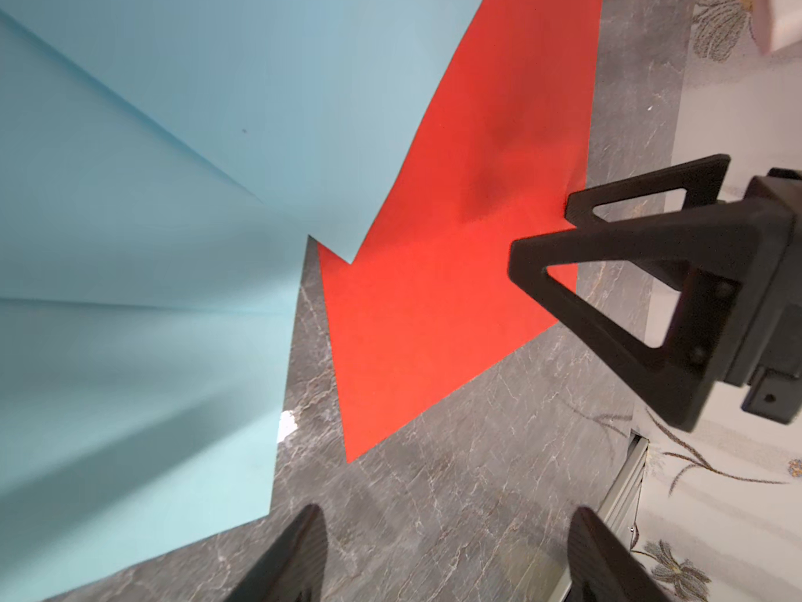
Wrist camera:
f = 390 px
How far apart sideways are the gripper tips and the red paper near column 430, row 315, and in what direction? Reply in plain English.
It comes to 0.4 centimetres left.

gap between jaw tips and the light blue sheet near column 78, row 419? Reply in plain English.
Around 8.2 centimetres to the light blue sheet near column 78, row 419.

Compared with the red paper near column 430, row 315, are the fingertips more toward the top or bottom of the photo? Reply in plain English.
The fingertips are nearer the bottom of the photo than the red paper near column 430, row 315.

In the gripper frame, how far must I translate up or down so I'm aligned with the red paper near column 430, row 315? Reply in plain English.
I'd say 1.5 centimetres up.

